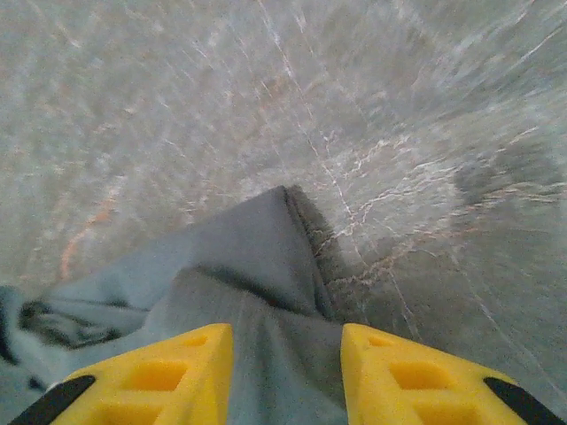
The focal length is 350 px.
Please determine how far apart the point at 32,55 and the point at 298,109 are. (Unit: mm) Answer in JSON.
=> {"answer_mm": 214}
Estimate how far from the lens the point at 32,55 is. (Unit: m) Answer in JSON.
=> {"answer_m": 0.234}
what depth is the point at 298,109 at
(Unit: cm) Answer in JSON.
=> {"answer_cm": 13.7}
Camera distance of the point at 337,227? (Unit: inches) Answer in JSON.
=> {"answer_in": 5.2}
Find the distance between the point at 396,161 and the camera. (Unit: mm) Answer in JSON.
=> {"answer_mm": 119}
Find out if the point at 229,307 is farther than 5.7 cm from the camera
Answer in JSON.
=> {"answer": true}
